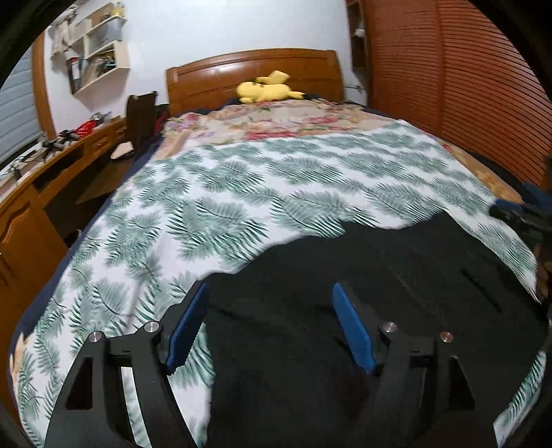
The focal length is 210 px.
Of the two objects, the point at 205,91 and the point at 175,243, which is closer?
the point at 175,243

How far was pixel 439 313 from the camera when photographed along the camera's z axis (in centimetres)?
18.8

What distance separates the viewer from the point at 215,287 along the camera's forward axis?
252 millimetres

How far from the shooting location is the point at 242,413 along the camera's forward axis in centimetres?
14.4

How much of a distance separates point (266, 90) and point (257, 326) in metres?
1.484

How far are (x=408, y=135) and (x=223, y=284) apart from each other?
820 millimetres

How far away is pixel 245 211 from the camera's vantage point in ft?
1.303

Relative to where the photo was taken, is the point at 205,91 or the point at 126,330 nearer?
the point at 126,330

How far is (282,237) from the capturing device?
1.108ft

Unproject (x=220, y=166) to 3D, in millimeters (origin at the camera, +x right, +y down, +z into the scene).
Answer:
(-141, -184, 570)

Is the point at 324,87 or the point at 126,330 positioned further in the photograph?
the point at 324,87

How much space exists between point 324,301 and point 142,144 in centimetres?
114.6

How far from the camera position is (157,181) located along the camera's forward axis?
56.7 cm

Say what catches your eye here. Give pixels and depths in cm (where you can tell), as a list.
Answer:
- wooden headboard (251, 76): 131.7 cm
- wooden desk (51, 172)
- leaf-print sheet (224, 207): 41.5 cm
- floral blanket (276, 121): 102.8 cm
- yellow plush toy (265, 90): 123.3 cm
- dark chair (139, 114): 88.0 cm

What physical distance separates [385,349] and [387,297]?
0.611 feet

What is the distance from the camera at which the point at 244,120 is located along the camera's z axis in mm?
1078

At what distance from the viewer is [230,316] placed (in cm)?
22.5

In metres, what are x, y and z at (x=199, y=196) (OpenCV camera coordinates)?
(-0.157, -0.081, 0.454)
